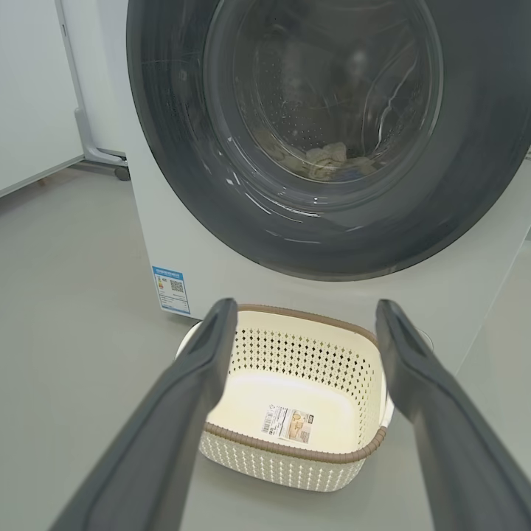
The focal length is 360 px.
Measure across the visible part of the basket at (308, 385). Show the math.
Physical size ≈ 23.9 cm
Endpoints: (280, 484), (328, 317)
Size in the image = √((328 - 280)² + (484 - 317)²) = 174 px
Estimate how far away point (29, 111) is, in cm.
110.9
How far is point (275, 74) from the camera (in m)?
0.481
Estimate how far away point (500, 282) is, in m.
0.495
